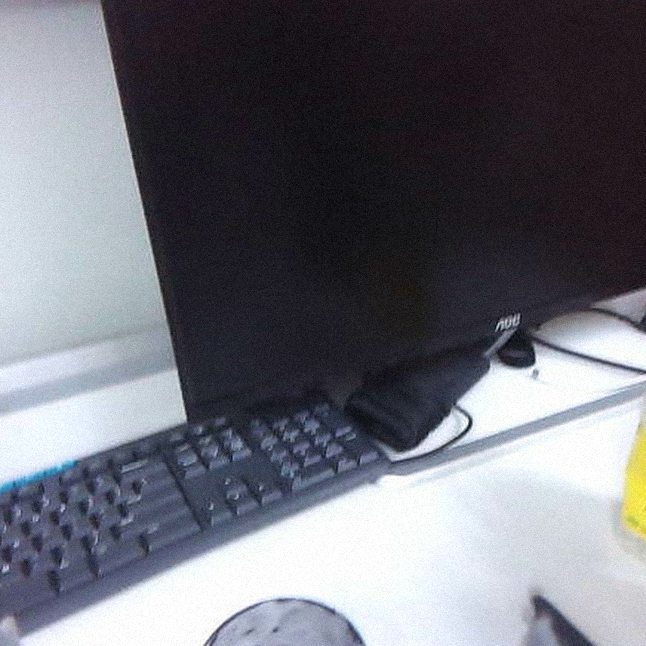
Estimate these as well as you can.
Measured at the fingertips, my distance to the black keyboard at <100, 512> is 43 centimetres.
